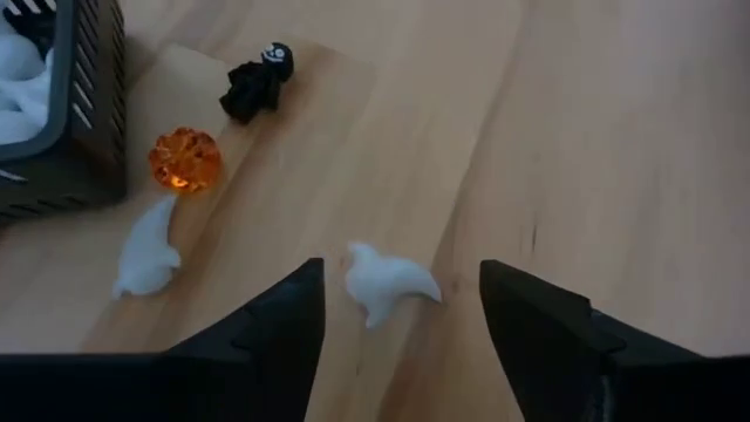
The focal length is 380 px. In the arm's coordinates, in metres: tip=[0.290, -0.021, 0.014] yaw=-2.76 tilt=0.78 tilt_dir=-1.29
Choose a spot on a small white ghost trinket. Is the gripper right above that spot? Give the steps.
Small white ghost trinket: pixel (389, 283)
Where the gripper would land: (402, 296)
Offset right in the image ≈ -0.004 m
Offset up in the image ≈ 0.005 m
Image right, in the arm's axes = (cos(yaw), sin(yaw)) = (cos(-2.76), sin(-2.76)) = (-0.928, -0.372)
Image up, in the arm's axes = (-sin(yaw), cos(yaw)) = (0.372, -0.928)
Move = offset right × image right + offset up × image up = -0.004 × (-0.928, -0.372) + 0.005 × (0.372, -0.928) = (0.006, -0.003) m
Goal = tip + move = (0.290, -0.021) + (0.006, -0.003) = (0.296, -0.024) m
Length of the move = √(0.006² + (-0.003)²) = 0.007 m
Lined up (within 0.02 m)? 0.007 < 0.02, so yes
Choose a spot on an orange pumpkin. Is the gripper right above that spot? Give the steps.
Orange pumpkin: pixel (183, 161)
Where the gripper would land: (402, 296)
Offset right in the image ≈ -0.077 m
Offset up in the image ≈ 0.044 m
Image right, in the arm's axes = (cos(yaw), sin(yaw)) = (cos(-2.76), sin(-2.76)) = (-0.928, -0.372)
Image up, in the arm's axes = (-sin(yaw), cos(yaw)) = (0.372, -0.928)
Move = offset right × image right + offset up × image up = -0.077 × (-0.928, -0.372) + 0.044 × (0.372, -0.928) = (0.088, -0.012) m
Goal = tip + move = (0.290, -0.021) + (0.088, -0.012) = (0.378, -0.033) m
Length of the move = √(0.088² + (-0.012)²) = 0.089 m
Lined up (within 0.02 m)? 0.089 ≥ 0.02, so no
